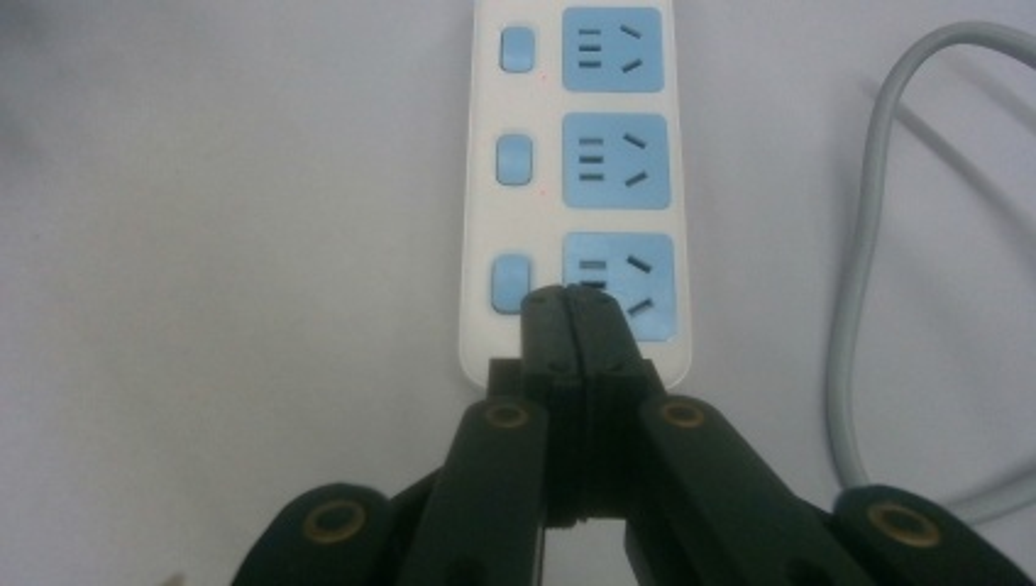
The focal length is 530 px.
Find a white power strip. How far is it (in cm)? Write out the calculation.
Pixel: (572, 206)
Opposite edges: (467, 194), (682, 194)
Size in the image = 682 − 467 = 215 px
Physical size ≈ 6.9 cm
Depth = focal length × physical size / size in the image = 530 × 6.9 / 215 = 17.0 cm
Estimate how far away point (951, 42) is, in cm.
18.5
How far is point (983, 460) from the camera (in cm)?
17.9
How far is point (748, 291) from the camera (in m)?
0.19
